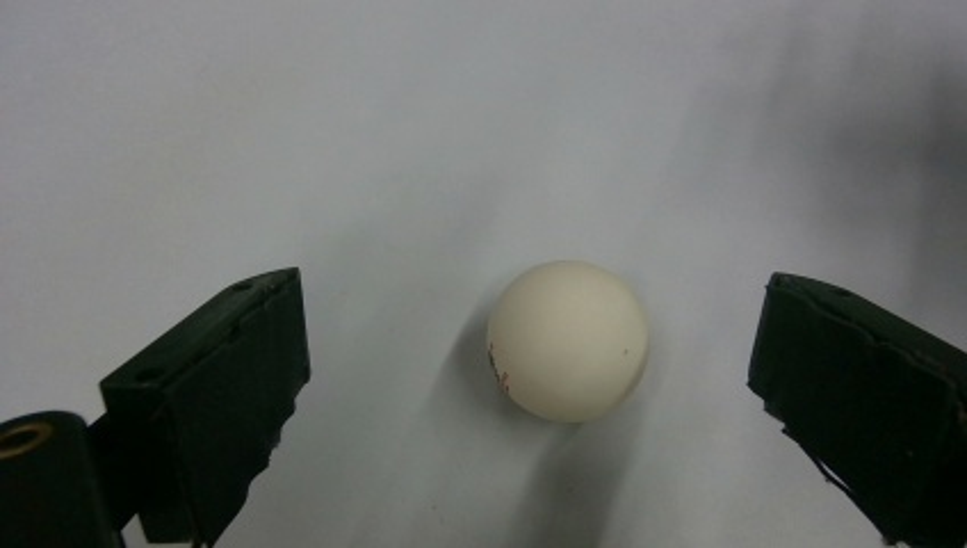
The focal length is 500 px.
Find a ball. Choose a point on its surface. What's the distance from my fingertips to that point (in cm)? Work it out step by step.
Where the fingertips would meet: at (525, 307), depth ≈ 11.4 cm
Ball: at (566, 341), depth ≈ 10.7 cm
Ahead = object depth - fingertip depth = 10.7 - 11.4 = -0.7 cm
Right of the fingertips ≈ 0.8 cm
Down from the fingertips ≈ 0.7 cm
Total distance = √(ahead² + right² + down²) = √((-0.7)² + 0.8² + 0.7²) = 1.3 cm
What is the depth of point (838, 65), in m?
0.207
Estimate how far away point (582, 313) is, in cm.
10.8
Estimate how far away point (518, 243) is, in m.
0.161
